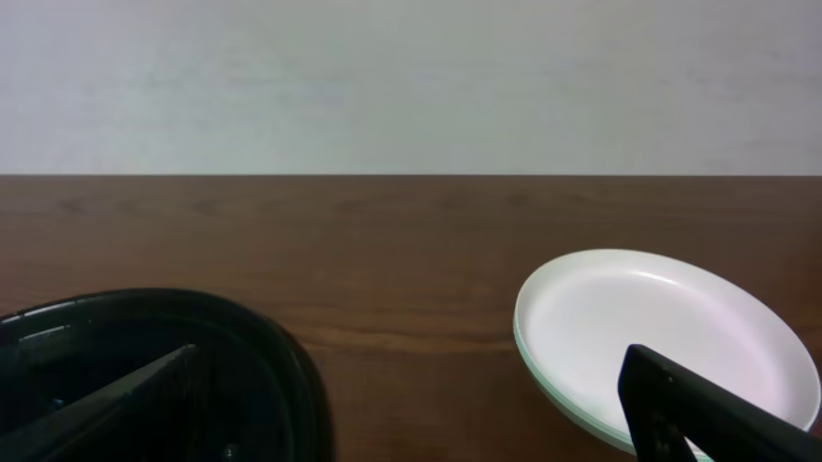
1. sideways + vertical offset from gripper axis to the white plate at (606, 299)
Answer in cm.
17.0 right, 13.2 down
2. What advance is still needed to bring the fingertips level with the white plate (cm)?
22.9
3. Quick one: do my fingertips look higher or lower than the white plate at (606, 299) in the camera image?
lower
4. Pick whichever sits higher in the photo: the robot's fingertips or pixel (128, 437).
the robot's fingertips
